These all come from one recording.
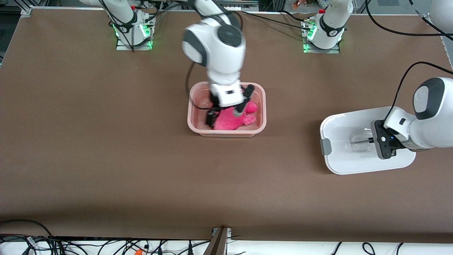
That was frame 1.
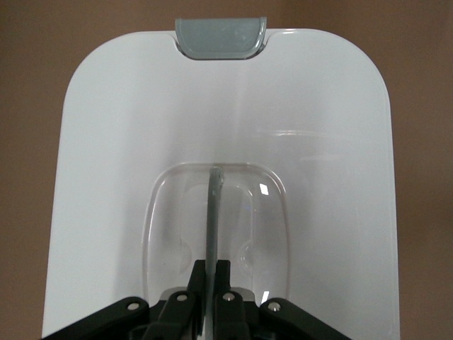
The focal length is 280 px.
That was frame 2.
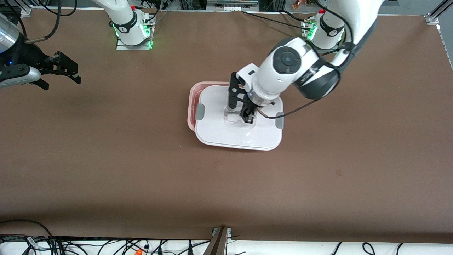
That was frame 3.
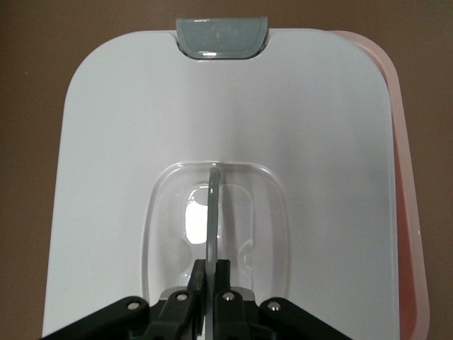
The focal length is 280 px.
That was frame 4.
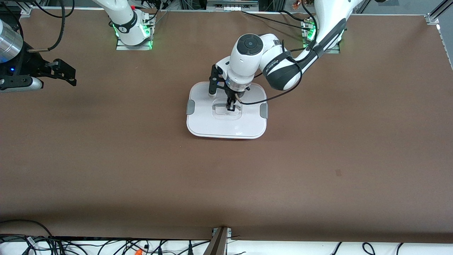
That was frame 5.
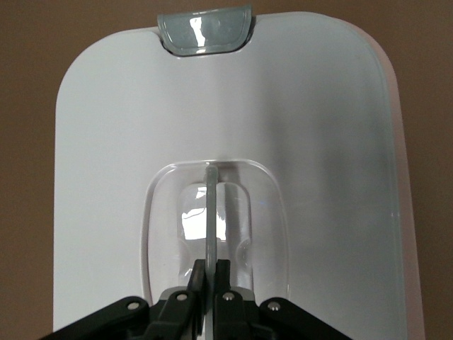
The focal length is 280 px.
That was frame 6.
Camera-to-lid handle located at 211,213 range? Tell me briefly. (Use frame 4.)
Looks like 15.9 cm.
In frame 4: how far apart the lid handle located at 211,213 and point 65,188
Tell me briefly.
~9.7 cm
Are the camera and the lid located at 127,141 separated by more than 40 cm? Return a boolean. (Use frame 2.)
False
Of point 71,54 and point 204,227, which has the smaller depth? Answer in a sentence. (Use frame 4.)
It looks like point 204,227 is nearer.
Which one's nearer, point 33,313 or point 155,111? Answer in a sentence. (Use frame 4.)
It's point 155,111.
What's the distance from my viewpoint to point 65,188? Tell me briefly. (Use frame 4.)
Estimated at 17.4 cm.
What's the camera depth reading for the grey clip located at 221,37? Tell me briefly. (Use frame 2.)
Around 18.0 cm.
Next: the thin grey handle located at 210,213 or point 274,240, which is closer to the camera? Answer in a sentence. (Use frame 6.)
The thin grey handle located at 210,213 is in front.
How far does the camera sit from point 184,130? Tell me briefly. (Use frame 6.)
26.6 cm.
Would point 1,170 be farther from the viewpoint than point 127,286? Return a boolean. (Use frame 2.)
True
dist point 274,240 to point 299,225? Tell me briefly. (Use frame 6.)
~2.6 cm
